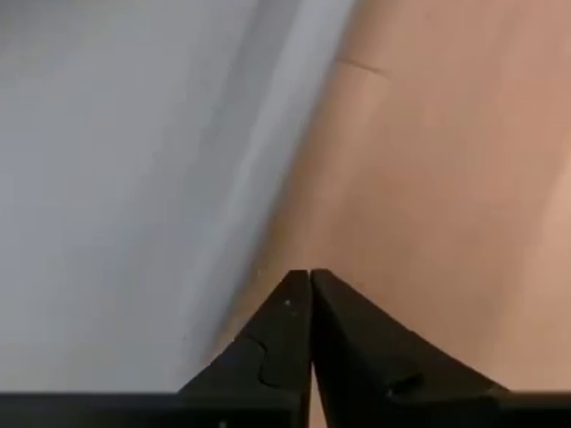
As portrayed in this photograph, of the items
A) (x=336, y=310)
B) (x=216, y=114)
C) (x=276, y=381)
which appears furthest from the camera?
(x=216, y=114)

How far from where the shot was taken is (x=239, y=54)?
0.114 metres

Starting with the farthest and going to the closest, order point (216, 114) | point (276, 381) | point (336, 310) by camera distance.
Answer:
point (216, 114), point (336, 310), point (276, 381)

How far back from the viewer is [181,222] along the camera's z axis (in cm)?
11.8

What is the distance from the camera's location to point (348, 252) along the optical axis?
12.1cm

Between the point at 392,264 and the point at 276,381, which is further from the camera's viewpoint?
the point at 392,264

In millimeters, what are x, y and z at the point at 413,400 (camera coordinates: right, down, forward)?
(13, 19, 51)

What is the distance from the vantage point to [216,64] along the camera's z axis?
0.375 feet

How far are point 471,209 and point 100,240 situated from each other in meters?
0.092

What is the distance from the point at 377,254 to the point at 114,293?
6.7cm

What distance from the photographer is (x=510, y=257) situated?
12.2 centimetres

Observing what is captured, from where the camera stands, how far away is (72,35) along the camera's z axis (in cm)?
11.7

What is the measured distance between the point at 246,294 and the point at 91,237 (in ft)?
0.136

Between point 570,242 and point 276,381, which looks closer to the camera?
point 276,381

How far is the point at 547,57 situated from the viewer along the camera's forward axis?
117 millimetres

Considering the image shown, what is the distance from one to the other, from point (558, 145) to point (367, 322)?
2.98 inches

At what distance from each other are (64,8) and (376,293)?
0.106 metres

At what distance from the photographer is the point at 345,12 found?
0.117 meters

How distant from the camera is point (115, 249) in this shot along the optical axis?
0.390 feet

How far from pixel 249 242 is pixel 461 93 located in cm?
6.2

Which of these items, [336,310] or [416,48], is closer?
[336,310]

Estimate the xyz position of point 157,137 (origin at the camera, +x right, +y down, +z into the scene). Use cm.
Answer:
(-3.1, -1.8, 11.6)

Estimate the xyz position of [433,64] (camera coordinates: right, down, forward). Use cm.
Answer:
(3.5, -3.6, 11.8)
